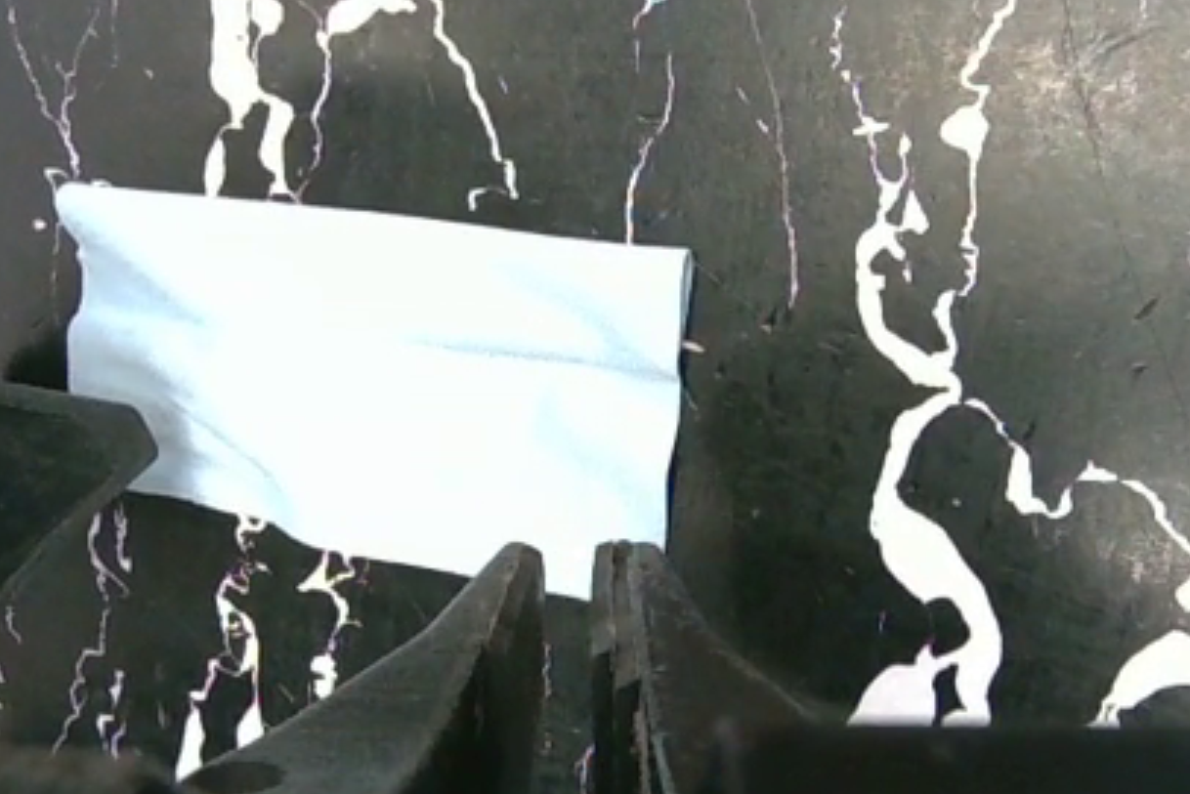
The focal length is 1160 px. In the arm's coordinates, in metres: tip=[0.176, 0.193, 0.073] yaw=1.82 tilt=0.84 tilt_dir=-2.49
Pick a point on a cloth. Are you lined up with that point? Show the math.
Cloth: at (403, 391)
Going straight down, the gripper lands at: (710, 487)
Offset right in the picture ≈ -0.061 m
Offset up in the picture ≈ 0.016 m
Picture right, in the arm's axes = (cos(yaw), sin(yaw)) = (cos(1.82), sin(1.82)) = (-0.247, 0.969)
Picture up, in the arm's axes = (-sin(yaw), cos(yaw)) = (-0.969, -0.247)
Move = offset right × picture right + offset up × picture up = -0.061 × (-0.247, 0.969) + 0.016 × (-0.969, -0.247) = (0.000, -0.063) m
Goal = tip + move = (0.176, 0.193) + (0.000, -0.063) = (0.176, 0.130) m
Length of the move = √(0.000² + (-0.063)²) = 0.063 m
Lined up (within 0.02 m)? 0.063 ≥ 0.02, so no
